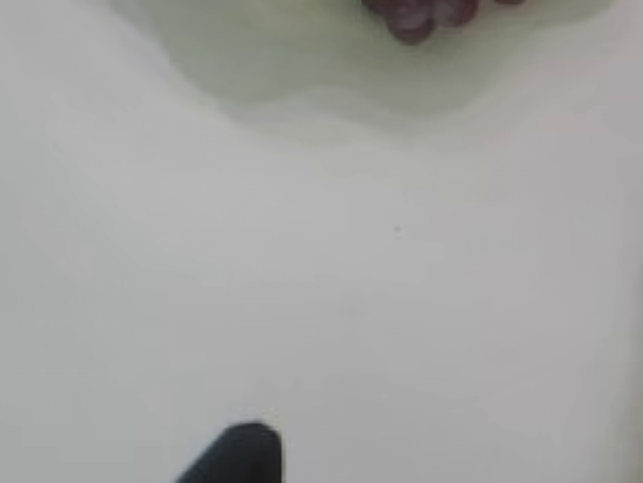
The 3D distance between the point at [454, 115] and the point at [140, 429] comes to 0.168 metres.
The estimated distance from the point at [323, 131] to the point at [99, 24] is 0.095 metres.
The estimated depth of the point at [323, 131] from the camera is 0.440 metres.
